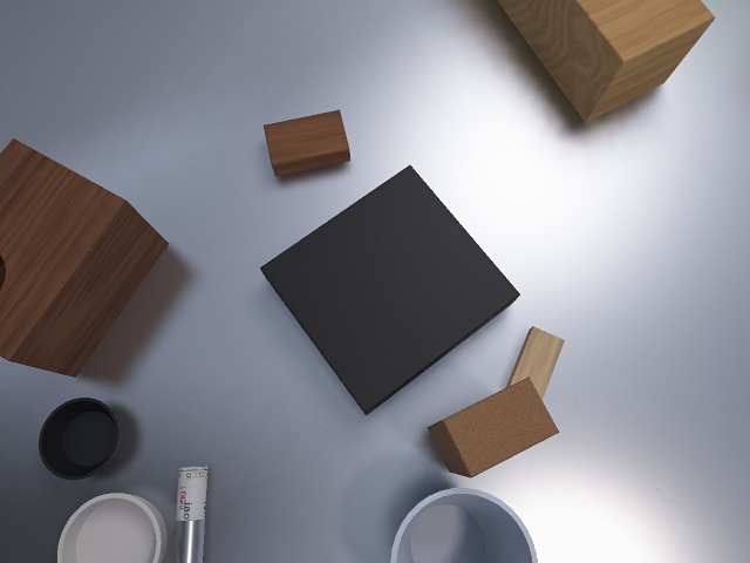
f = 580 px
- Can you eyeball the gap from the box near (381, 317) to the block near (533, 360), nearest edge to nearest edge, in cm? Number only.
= 2.2
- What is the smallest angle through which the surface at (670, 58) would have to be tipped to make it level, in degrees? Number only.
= 90
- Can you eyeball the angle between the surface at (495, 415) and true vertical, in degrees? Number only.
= 90
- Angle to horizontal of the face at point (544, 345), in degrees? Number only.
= 0
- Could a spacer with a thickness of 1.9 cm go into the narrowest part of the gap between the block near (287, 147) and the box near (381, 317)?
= yep
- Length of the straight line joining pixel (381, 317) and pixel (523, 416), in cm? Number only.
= 12.2
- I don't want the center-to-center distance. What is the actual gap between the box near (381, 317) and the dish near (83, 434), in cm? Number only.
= 13.4
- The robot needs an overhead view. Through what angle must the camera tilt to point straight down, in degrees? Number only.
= 16
